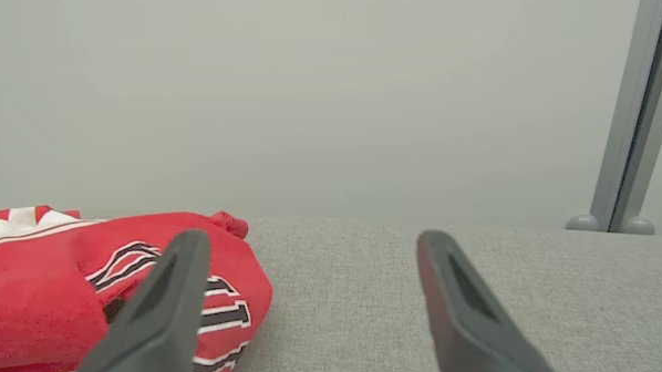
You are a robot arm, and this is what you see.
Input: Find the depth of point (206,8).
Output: 686mm.
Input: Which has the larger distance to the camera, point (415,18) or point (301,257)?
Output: Point (415,18).
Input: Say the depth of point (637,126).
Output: 681mm.
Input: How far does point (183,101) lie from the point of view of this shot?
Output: 743mm.
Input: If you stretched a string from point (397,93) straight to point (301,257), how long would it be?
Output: 360mm.
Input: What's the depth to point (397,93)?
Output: 695mm.
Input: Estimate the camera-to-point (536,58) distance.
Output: 652mm.
